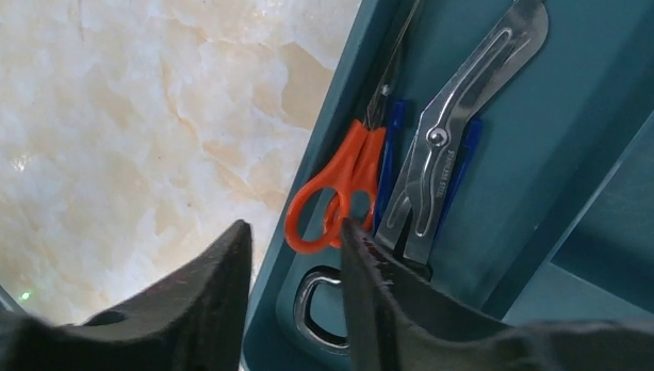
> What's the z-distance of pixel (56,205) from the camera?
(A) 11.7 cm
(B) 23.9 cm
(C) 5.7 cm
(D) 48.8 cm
(B)
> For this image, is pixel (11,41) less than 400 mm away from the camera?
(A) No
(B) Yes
(B)
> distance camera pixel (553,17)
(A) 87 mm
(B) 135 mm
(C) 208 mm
(B)
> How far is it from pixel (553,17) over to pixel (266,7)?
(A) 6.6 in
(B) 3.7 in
(B)
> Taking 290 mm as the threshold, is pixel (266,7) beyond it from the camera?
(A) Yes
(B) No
(B)
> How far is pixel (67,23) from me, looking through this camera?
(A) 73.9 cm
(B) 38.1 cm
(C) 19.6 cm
(C)
